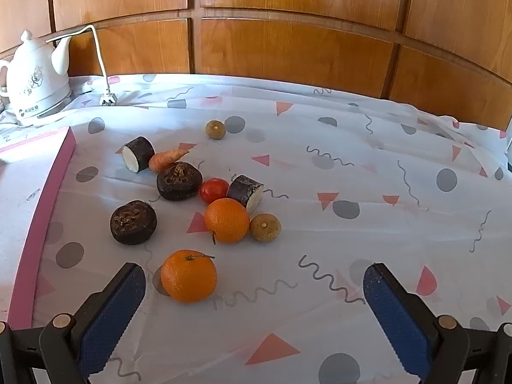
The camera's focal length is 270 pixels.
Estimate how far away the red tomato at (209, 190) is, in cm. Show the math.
True size ≈ 2.9 cm
Endpoints: (199, 195), (228, 183)
Apparent size = √((228 − 199)² + (195 − 183)²) = 31 px
Distance from the camera = focal length × true size / apparent size = 270 × 2.9 / 31 = 25.3 cm
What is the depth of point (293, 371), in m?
0.14
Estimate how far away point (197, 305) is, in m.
0.17
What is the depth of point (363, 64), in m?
0.41
